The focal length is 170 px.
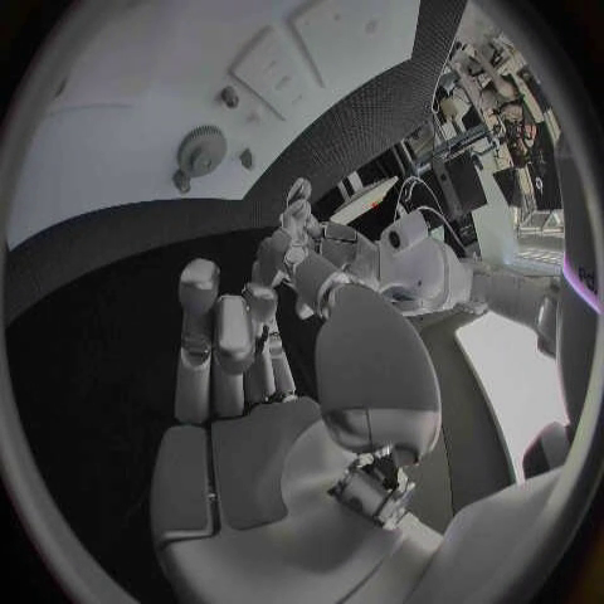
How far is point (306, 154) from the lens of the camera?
1.017 feet

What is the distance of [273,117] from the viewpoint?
177 millimetres

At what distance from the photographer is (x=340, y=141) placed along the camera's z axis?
1.050ft

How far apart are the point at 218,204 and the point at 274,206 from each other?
0.227m

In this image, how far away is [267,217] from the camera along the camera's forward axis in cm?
53.1

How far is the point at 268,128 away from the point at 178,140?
0.126 metres

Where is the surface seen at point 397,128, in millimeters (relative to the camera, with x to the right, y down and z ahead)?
(290, -401, 345)

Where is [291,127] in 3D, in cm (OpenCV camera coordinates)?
(-0.9, -21.7, 21.2)

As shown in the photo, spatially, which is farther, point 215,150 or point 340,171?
point 340,171

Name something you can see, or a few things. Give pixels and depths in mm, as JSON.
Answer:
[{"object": "gear", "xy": [198, 150], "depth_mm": 142}]

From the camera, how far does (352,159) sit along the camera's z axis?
1.454ft

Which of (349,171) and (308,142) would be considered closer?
(308,142)

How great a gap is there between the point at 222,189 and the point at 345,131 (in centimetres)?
27.3

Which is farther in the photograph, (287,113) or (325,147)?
(325,147)

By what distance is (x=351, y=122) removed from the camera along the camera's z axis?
265 mm

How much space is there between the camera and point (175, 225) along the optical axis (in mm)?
253

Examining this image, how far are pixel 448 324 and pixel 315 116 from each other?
261.9cm

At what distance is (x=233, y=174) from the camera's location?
240mm
